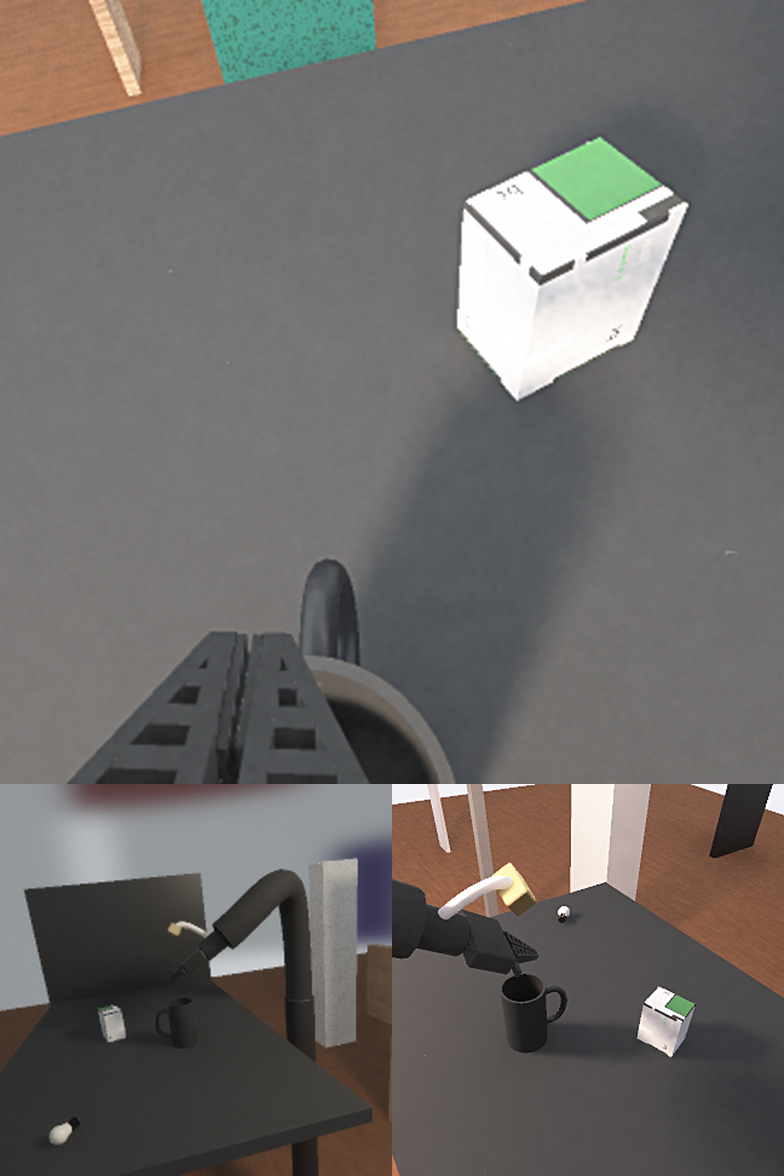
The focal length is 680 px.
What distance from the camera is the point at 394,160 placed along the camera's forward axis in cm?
40.9

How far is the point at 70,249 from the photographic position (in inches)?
15.18

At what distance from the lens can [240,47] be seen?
197.5 centimetres

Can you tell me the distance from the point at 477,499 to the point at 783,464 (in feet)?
0.399

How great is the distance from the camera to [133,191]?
1.347 ft

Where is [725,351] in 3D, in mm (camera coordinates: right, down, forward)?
(148, -18, 323)

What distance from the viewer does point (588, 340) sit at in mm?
305

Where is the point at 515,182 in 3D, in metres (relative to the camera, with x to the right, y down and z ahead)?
(0.047, -0.082, 0.271)

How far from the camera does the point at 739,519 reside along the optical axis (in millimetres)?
281

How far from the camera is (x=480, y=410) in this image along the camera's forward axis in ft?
1.026

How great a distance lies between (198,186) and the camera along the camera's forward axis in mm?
409

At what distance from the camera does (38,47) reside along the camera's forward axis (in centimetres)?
229.2

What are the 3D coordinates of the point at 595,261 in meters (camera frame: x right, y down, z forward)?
(0.073, -0.047, 0.257)
